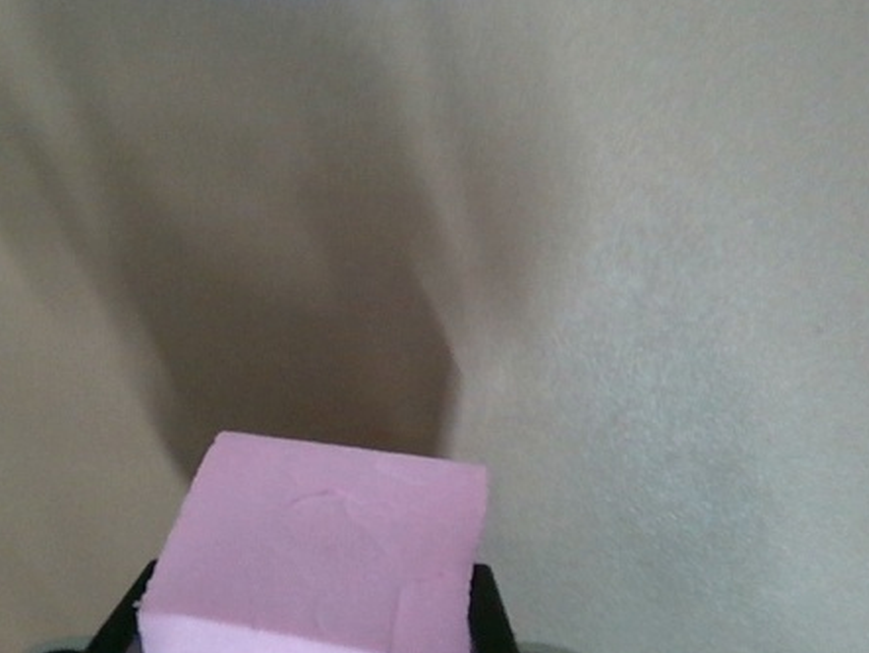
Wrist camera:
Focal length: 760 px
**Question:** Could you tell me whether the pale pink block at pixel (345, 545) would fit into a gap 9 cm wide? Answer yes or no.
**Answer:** Yes.

